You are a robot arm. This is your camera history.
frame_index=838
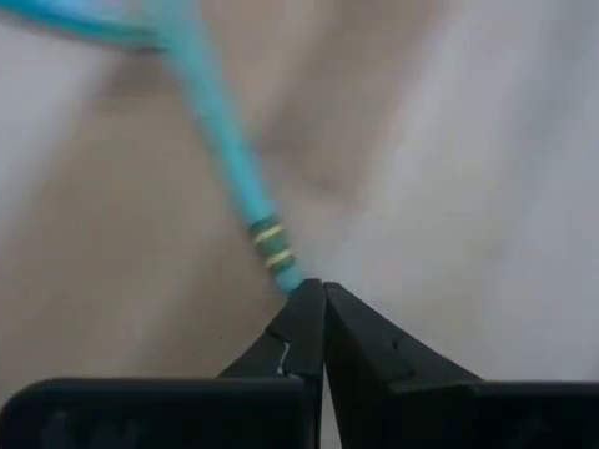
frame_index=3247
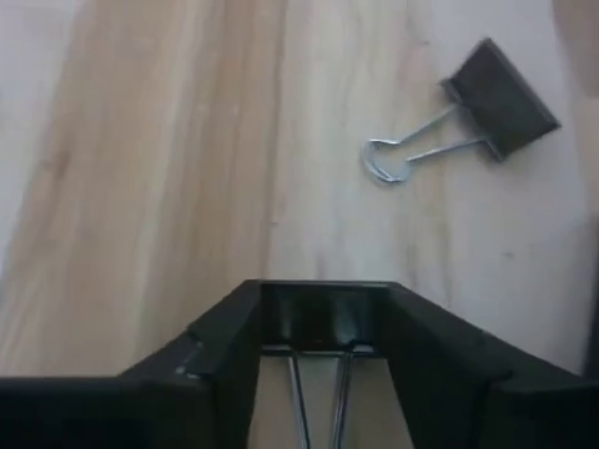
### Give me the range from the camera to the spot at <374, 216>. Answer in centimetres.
12.4 centimetres

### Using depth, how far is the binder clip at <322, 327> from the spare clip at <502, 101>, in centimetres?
8.7 centimetres

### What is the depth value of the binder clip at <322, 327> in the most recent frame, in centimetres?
10.3 centimetres

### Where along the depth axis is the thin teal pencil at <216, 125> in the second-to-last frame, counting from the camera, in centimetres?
11.3 centimetres

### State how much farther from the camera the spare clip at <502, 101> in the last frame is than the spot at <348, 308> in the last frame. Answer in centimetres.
2.2 centimetres

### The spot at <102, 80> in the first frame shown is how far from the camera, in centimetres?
10.7 centimetres

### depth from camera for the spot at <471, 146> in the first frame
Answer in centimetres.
13.0 centimetres

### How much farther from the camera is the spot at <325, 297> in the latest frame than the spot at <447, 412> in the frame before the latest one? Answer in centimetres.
6.0 centimetres

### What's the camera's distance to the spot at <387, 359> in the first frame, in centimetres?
6.5 centimetres

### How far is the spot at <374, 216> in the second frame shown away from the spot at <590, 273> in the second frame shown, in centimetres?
6.4 centimetres

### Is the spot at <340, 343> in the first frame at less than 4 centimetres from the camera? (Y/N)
N

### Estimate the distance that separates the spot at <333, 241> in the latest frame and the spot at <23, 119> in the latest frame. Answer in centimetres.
11.0 centimetres

